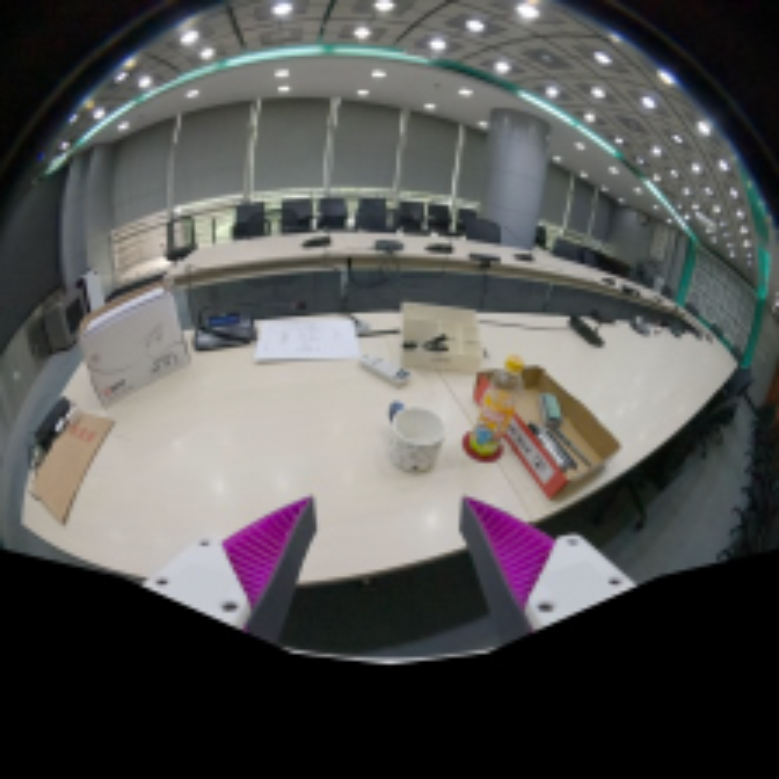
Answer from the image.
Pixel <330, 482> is 0.0 cm above the table.
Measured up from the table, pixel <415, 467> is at 1.6 cm.
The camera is 44.3 cm above the table.
